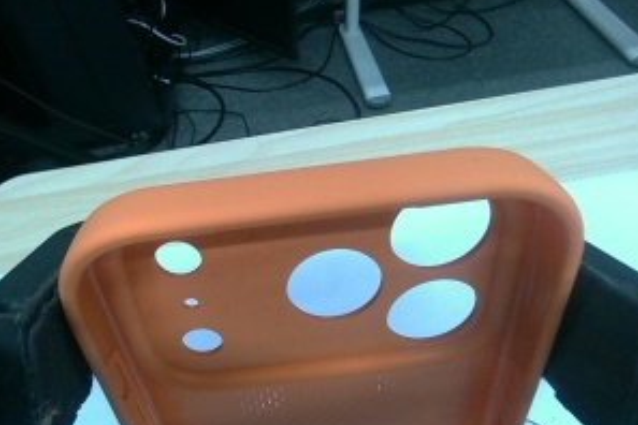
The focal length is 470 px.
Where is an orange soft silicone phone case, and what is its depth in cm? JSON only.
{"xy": [299, 348], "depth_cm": 8.7}
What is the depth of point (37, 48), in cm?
102.0
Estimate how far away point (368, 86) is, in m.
1.317
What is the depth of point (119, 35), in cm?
103.8
